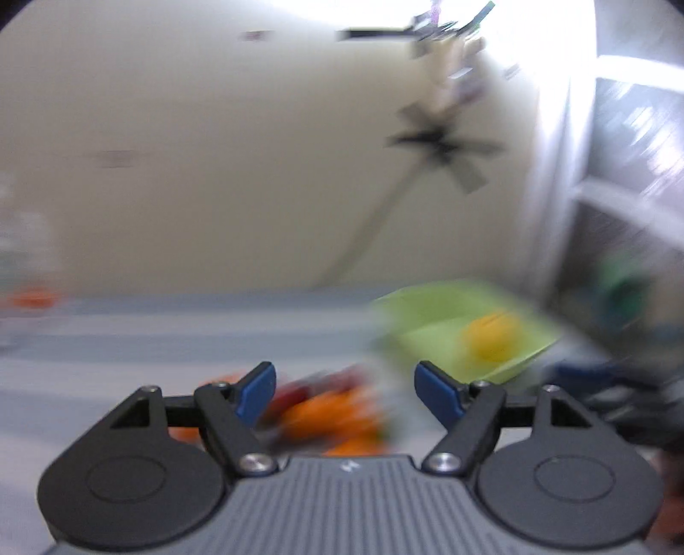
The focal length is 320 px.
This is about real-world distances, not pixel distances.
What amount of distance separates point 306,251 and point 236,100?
25.0cm

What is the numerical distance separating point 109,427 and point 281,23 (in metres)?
0.478

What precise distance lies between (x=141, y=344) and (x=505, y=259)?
2.234 feet

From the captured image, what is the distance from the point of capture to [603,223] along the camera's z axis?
1.507 feet

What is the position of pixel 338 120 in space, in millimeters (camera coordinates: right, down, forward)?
(-15, -247, 406)

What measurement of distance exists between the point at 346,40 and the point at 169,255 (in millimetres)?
406

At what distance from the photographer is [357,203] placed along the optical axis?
0.475 meters

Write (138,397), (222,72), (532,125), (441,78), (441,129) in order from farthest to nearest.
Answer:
(532,125) > (441,129) > (441,78) > (222,72) > (138,397)

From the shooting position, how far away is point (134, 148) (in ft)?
1.084

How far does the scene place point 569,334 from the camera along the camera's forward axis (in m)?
0.431

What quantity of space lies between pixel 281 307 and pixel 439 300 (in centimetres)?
22.4

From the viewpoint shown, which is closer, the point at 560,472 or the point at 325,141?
the point at 560,472

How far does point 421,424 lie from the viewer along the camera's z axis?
270 millimetres

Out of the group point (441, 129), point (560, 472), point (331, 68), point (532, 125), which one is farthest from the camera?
point (532, 125)

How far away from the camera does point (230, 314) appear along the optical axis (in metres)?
0.420

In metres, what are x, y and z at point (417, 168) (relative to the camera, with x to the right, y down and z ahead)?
(0.110, -0.201, 0.477)

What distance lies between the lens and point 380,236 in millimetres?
513

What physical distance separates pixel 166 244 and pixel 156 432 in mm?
423

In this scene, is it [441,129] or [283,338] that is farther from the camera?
[441,129]

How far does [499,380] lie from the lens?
286 mm

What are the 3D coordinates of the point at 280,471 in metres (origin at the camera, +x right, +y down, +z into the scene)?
(-0.014, 0.036, 0.056)

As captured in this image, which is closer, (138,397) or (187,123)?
(138,397)

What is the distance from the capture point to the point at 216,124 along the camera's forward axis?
14.08 inches
